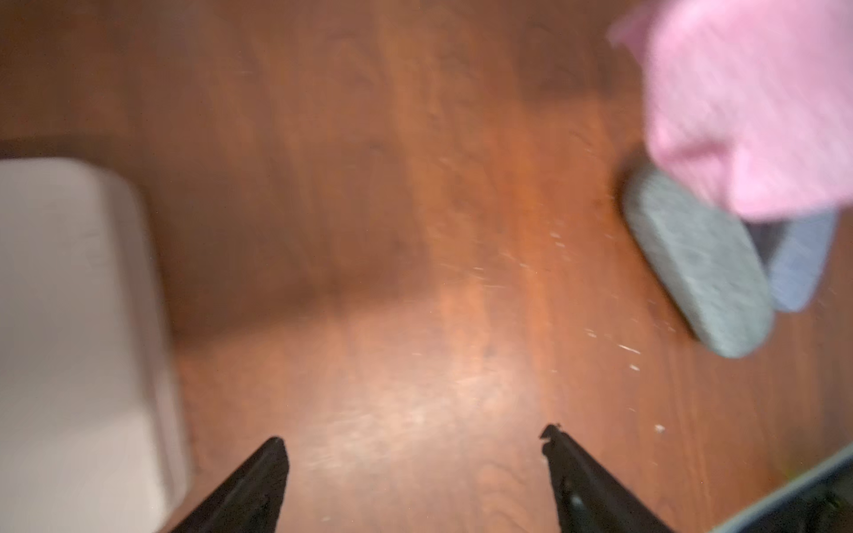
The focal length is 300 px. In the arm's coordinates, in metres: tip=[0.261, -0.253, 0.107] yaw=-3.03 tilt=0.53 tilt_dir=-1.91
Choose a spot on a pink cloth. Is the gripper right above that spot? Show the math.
Pink cloth: at (718, 145)
Where the gripper would land: (384, 357)
Offset right in the picture ≈ 0.096 m
Offset up in the picture ≈ 0.089 m
Picture right, in the arm's axes = (cos(yaw), sin(yaw)) = (cos(-3.03), sin(-3.03)) = (-0.994, -0.111)
Picture up, in the arm's axes = (-sin(yaw), cos(yaw)) = (0.111, -0.994)
Move = offset right × picture right + offset up × picture up = 0.096 × (-0.994, -0.111) + 0.089 × (0.111, -0.994) = (-0.086, -0.099) m
Target = tip + move = (0.261, -0.253) + (-0.086, -0.099) = (0.175, -0.352) m
Distance to move = √((-0.086)² + (-0.099)²) = 0.131 m
Lined up (within 0.02 m)? 0.131 ≥ 0.02, so no
